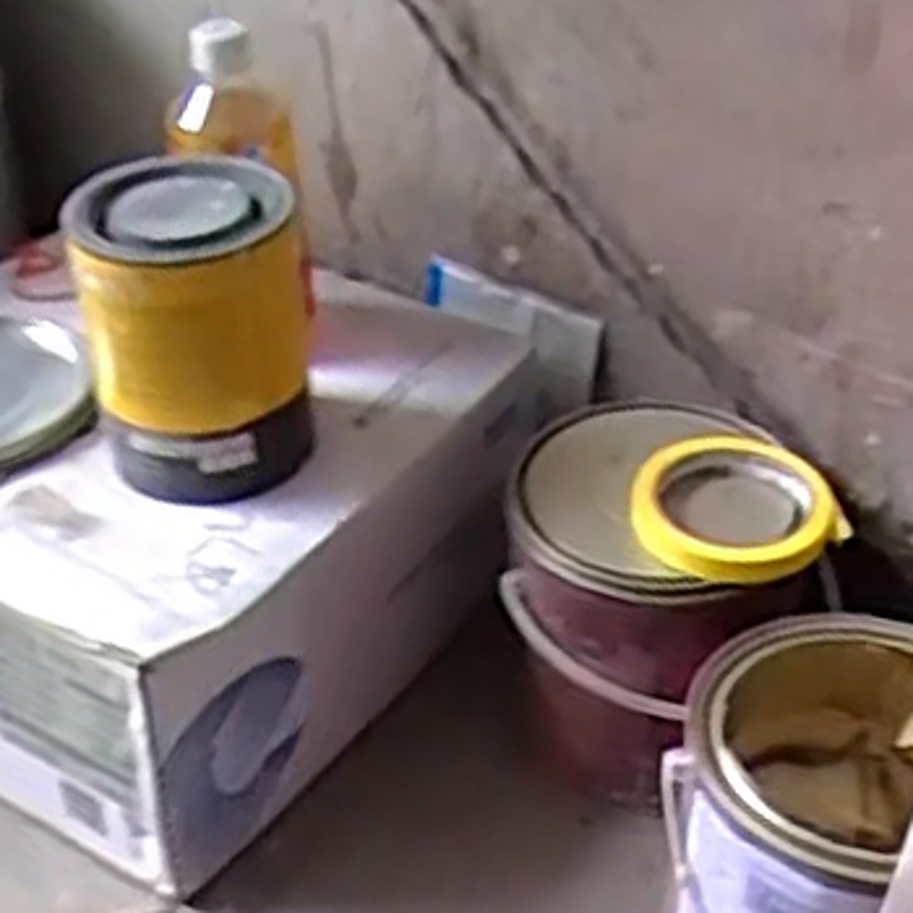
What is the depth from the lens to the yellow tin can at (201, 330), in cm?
81.8
